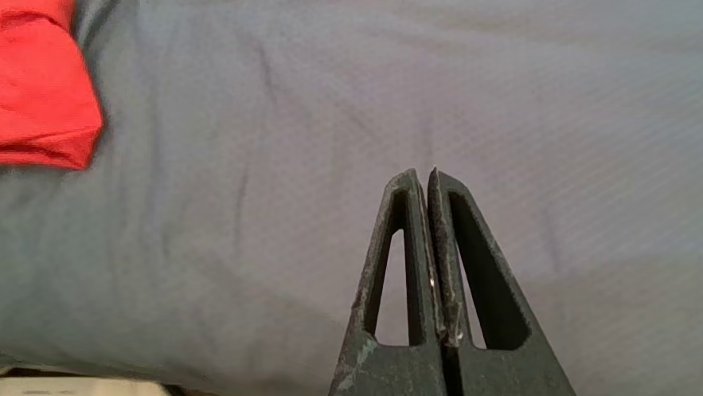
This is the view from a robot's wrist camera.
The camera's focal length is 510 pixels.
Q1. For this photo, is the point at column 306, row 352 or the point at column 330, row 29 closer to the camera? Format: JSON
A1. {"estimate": "point at column 306, row 352"}

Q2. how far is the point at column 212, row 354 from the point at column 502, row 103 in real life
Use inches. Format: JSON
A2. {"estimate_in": 9.0}

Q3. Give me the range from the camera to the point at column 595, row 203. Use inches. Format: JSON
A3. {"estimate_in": 11.3}

